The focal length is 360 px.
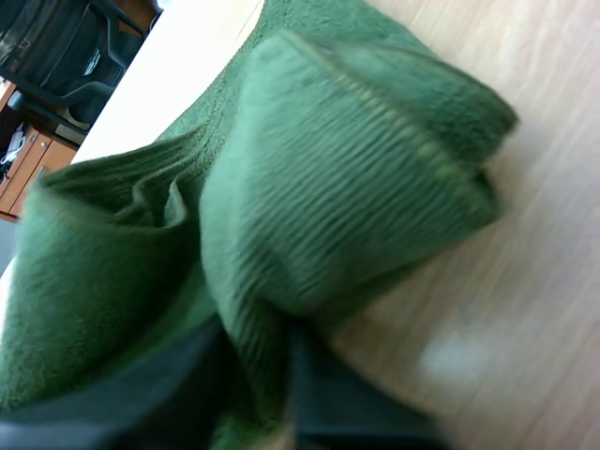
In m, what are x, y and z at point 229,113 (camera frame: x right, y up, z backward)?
(-0.038, 0.058, -0.183)

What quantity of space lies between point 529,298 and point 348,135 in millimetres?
64

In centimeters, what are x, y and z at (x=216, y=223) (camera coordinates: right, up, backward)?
(-2.6, 0.1, -10.9)

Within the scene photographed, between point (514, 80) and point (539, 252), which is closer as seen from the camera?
point (539, 252)

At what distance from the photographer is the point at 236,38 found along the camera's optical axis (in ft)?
0.85

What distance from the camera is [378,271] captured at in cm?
10.0

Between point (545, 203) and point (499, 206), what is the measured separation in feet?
0.04

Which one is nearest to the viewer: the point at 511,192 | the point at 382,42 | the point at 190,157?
the point at 511,192

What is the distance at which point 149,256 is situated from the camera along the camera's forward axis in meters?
0.12

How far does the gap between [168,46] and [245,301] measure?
13.84 inches

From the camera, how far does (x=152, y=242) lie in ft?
0.40

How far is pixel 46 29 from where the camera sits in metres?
1.53

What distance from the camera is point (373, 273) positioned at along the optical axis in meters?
0.10

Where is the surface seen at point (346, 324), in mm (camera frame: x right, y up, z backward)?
(14, -32, -120)

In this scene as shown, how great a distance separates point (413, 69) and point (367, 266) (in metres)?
0.05

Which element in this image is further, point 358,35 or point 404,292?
point 358,35

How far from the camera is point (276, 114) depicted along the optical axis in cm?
9.9

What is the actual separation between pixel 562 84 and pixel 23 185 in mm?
2345

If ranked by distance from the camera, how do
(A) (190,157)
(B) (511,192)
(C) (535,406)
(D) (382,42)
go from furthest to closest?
(A) (190,157) > (D) (382,42) > (B) (511,192) > (C) (535,406)

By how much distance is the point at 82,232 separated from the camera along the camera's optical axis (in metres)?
0.11

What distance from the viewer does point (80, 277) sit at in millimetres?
111

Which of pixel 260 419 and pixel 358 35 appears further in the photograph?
pixel 358 35

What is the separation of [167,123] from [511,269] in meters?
0.27
